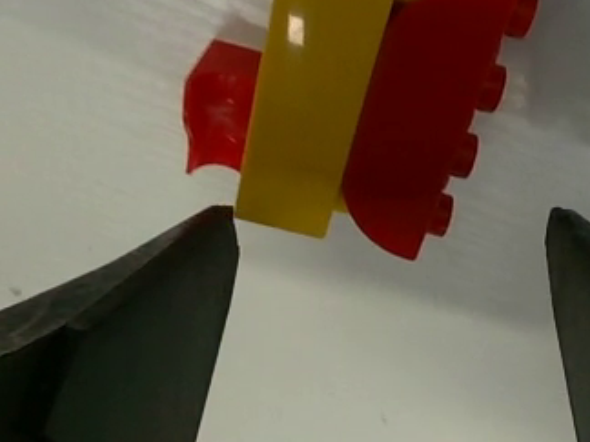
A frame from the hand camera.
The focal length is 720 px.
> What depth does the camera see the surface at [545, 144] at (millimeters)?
158 millimeters.
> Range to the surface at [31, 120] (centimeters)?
18.2 centimeters.
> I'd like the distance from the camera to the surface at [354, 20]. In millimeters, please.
115 millimeters.
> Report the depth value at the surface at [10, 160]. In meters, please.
0.192 meters.
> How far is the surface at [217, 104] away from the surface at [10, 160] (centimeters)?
6.5 centimeters.
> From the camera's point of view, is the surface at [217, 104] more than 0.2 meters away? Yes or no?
No.
